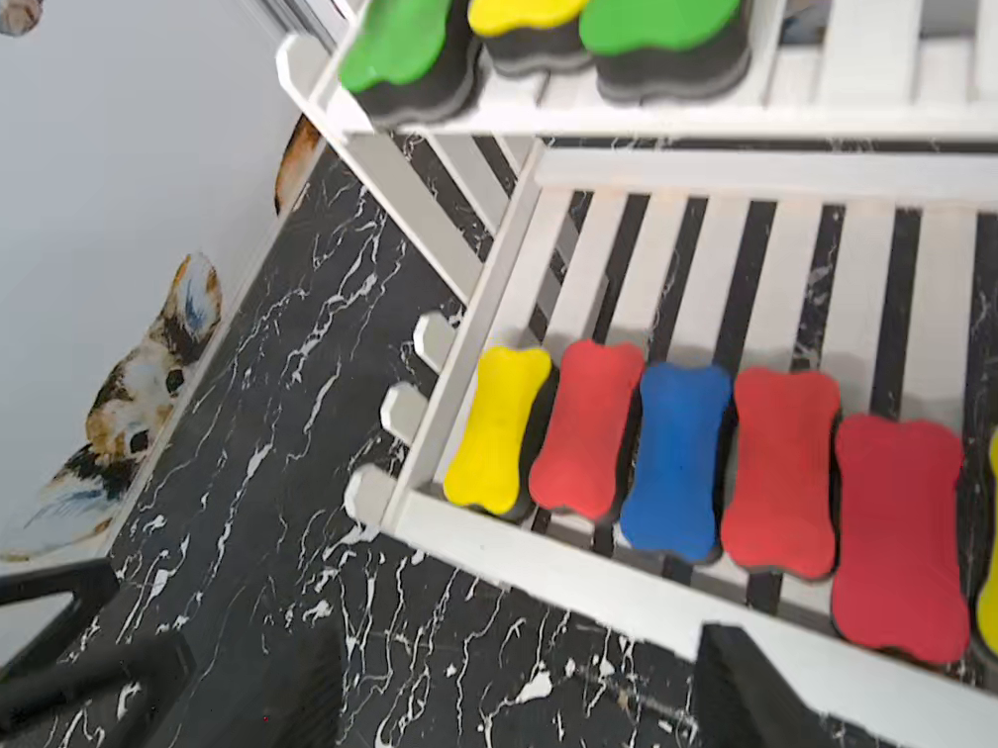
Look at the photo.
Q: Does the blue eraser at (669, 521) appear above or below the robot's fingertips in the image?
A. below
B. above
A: B.
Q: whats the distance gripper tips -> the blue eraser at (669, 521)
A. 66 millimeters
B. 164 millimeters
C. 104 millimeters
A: B.
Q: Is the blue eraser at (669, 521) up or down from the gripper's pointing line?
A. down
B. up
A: A.
